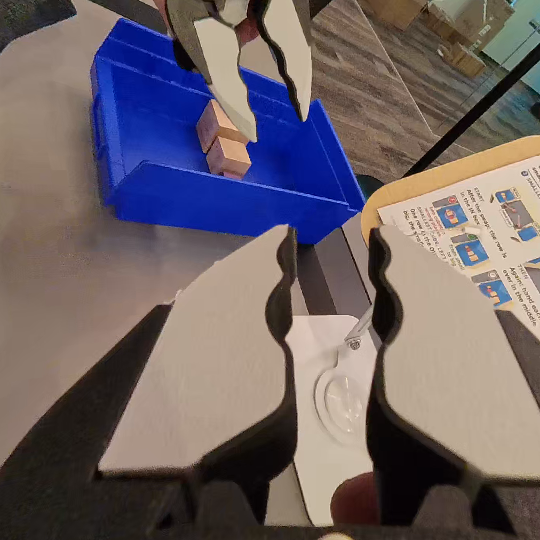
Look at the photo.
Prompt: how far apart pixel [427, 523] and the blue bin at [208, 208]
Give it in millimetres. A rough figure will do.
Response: 446 millimeters

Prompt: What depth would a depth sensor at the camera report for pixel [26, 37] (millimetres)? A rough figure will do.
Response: 559 millimeters

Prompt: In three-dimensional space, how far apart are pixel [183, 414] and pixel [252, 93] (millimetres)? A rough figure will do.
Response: 593 millimeters

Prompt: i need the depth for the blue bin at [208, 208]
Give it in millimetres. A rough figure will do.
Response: 481 millimeters

